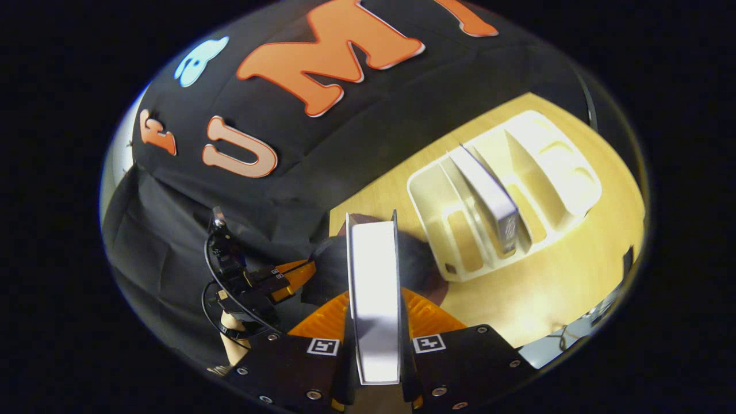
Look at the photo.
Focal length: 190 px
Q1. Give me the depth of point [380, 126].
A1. The depth of point [380, 126] is 0.500 meters.

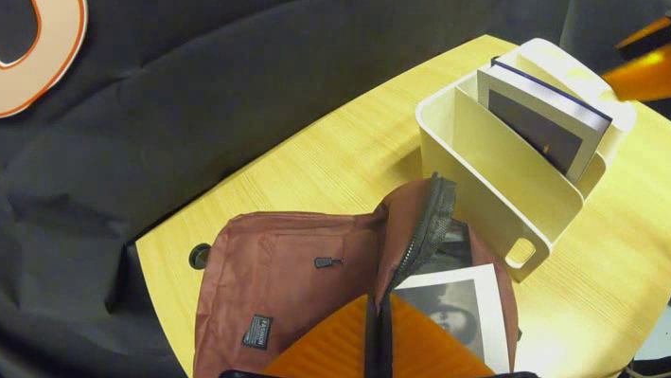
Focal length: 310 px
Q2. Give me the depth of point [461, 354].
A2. The depth of point [461, 354] is 0.085 meters.

